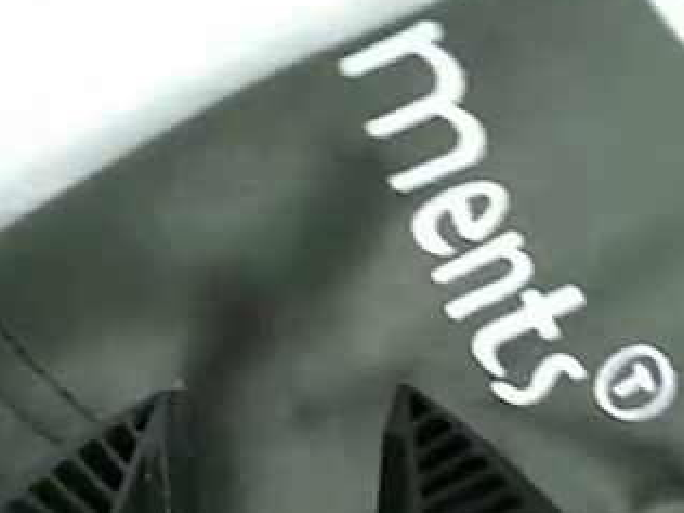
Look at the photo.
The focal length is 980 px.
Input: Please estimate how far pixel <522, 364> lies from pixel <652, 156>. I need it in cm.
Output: About 3.8 cm.
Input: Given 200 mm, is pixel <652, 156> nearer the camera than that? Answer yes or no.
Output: Yes.
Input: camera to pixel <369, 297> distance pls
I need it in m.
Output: About 0.151 m.
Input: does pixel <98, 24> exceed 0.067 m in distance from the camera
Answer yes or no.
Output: Yes.
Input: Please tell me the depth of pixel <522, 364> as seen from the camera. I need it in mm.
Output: About 163 mm.
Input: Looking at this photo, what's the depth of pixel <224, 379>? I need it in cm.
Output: About 15.5 cm.
